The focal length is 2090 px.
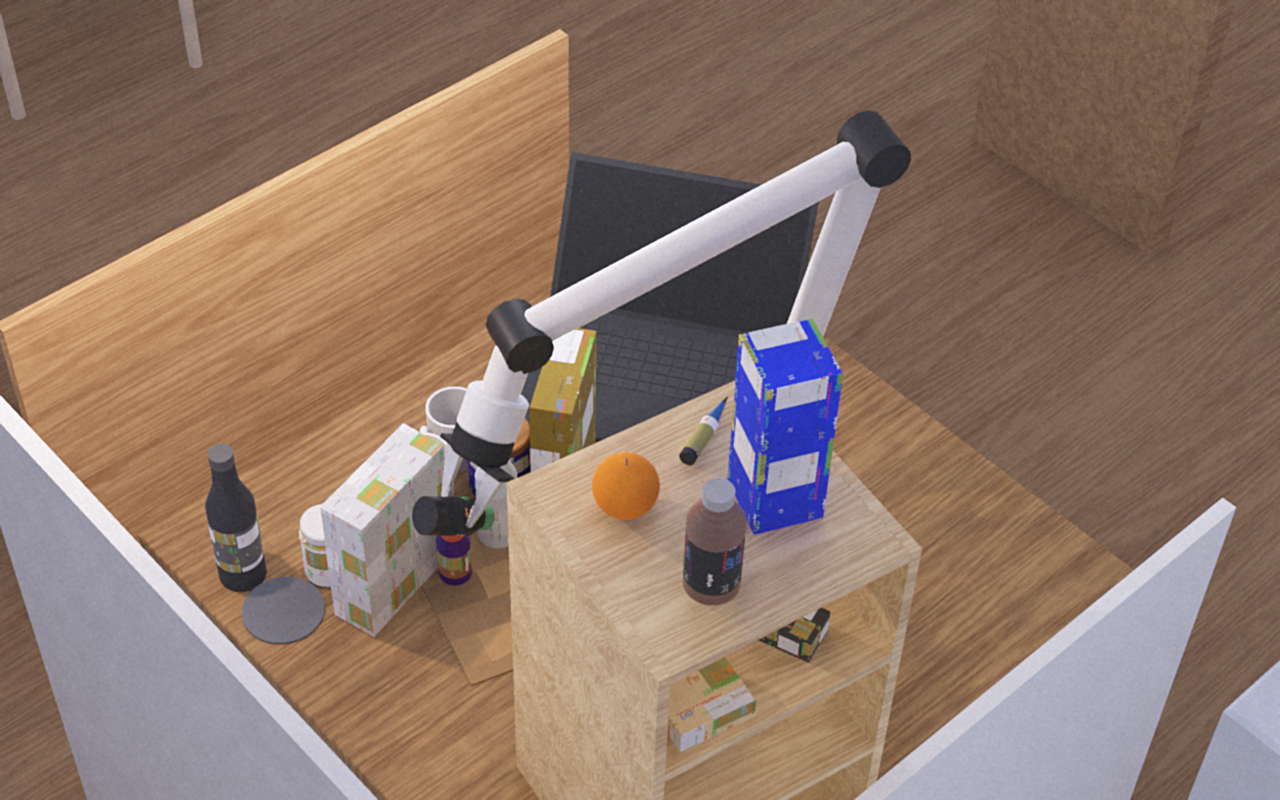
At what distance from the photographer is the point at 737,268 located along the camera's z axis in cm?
291.3

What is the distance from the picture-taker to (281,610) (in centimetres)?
260.0

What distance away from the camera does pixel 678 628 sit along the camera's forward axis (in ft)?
6.446

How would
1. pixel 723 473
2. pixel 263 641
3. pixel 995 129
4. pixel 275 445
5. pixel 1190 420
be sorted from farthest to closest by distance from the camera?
pixel 995 129
pixel 1190 420
pixel 275 445
pixel 263 641
pixel 723 473

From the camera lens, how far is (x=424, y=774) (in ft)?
8.031

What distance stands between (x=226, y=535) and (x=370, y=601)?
0.639ft

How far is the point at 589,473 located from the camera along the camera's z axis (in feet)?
6.867

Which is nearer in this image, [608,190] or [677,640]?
[677,640]

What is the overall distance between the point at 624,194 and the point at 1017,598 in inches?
30.93

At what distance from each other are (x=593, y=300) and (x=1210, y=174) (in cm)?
230.5

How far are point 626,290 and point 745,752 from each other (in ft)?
1.707

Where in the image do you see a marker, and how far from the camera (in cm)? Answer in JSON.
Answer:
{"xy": [702, 435], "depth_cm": 210.8}

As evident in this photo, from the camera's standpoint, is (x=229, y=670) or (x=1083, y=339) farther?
(x=1083, y=339)

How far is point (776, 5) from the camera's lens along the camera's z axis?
4.579m

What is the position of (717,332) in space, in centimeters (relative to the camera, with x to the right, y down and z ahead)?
(10.9, -9.5, 293.6)

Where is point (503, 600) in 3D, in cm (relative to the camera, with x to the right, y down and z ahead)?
(-17.2, 25.2, 262.0)

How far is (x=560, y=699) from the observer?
86.84 inches

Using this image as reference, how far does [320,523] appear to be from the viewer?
2576mm
